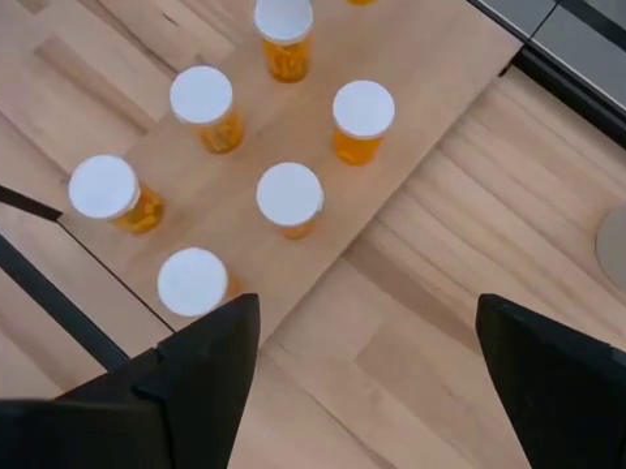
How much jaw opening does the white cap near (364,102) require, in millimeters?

45

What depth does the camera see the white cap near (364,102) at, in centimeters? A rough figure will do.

31

